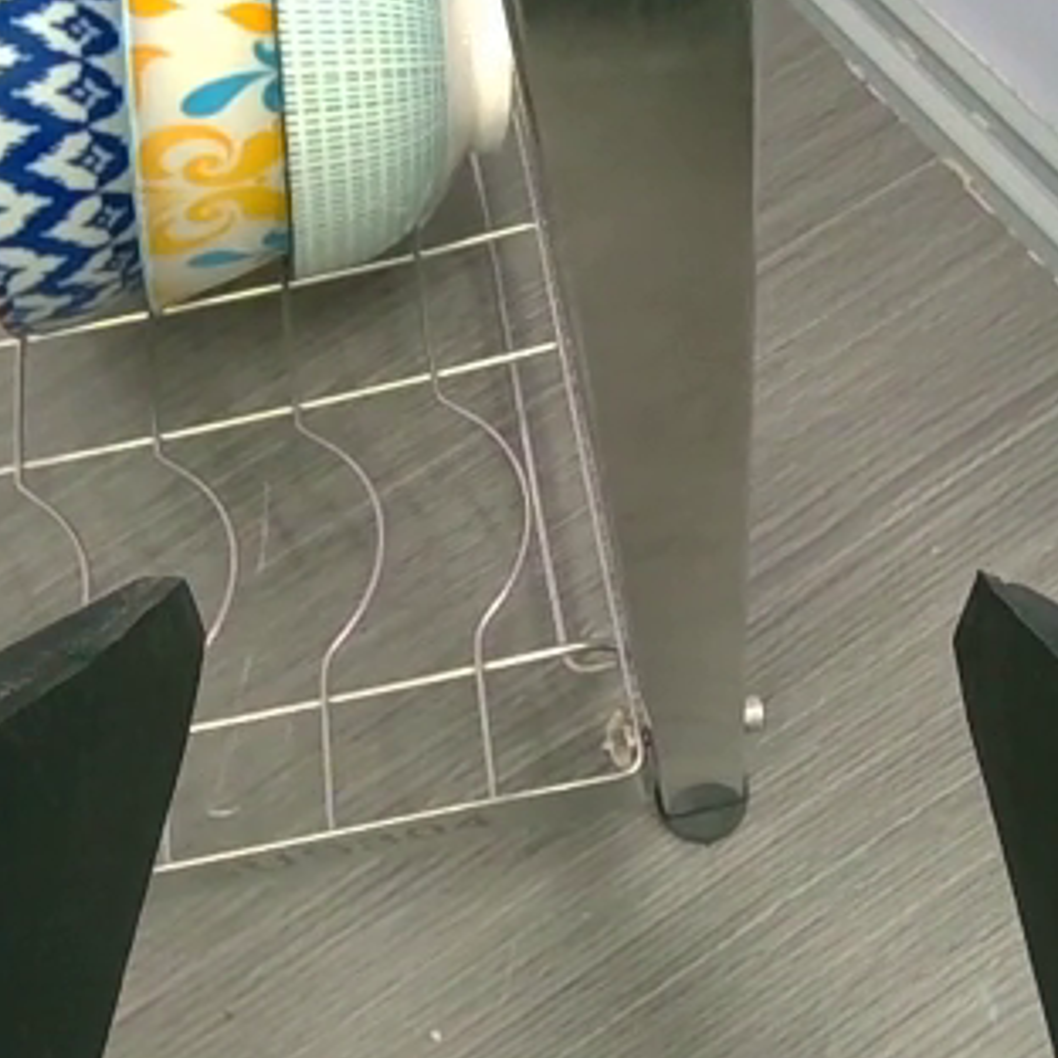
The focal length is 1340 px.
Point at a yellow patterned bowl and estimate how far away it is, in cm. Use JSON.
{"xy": [198, 22], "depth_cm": 29.6}
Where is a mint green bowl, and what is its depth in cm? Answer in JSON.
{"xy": [395, 49], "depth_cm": 30.8}
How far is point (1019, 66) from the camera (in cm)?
47.5
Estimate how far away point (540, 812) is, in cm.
34.0
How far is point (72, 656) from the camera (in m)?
0.118
